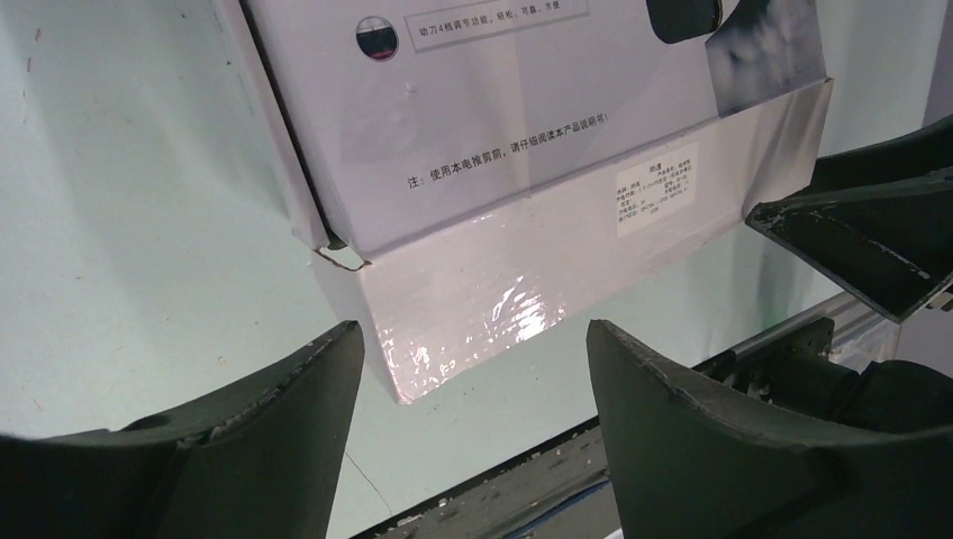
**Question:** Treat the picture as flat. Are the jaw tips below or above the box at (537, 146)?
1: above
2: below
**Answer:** 2

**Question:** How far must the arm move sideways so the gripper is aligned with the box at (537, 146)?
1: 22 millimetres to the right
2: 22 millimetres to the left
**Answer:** 1

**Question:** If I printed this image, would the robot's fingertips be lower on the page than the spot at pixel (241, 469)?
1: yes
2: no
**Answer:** 2

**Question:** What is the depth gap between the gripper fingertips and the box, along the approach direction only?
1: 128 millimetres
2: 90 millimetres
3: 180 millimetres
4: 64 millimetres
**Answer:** 4

